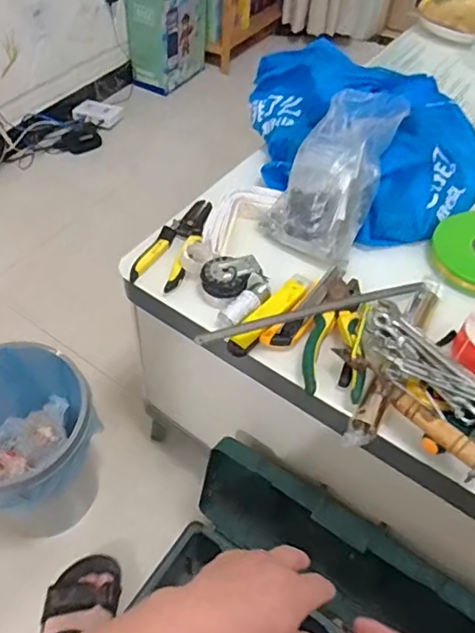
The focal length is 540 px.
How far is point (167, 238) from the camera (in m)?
0.68
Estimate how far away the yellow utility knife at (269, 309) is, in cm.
60.7
